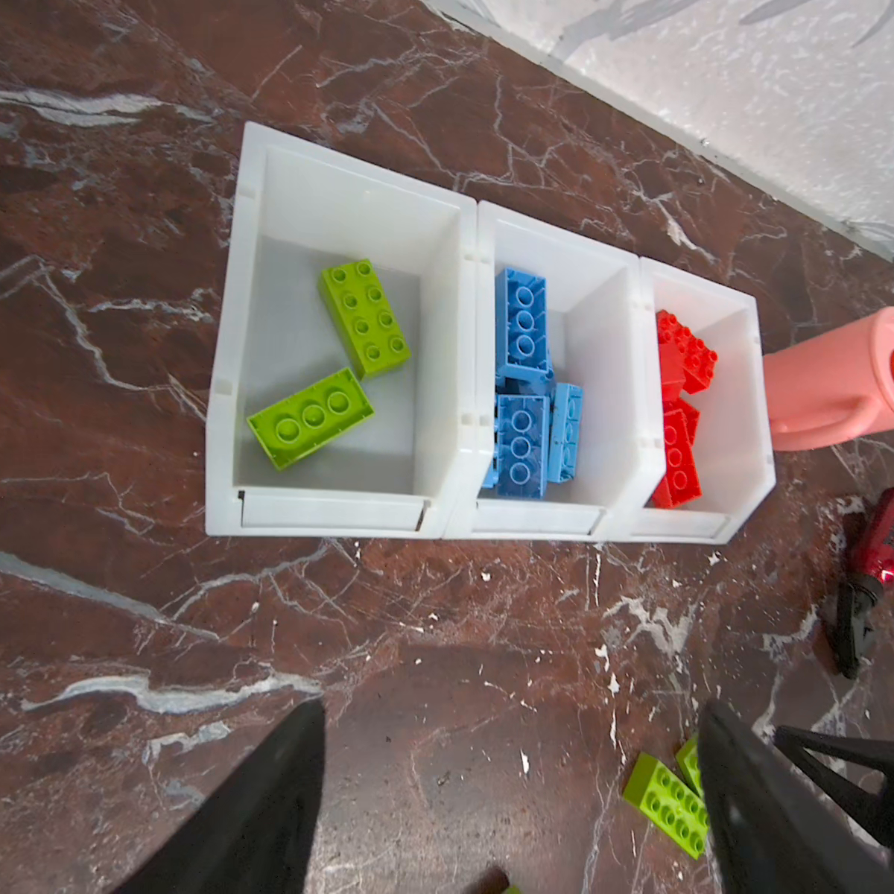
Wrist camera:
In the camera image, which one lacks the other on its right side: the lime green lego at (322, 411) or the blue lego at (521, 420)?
the blue lego
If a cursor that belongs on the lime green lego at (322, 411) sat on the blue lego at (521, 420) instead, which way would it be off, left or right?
right
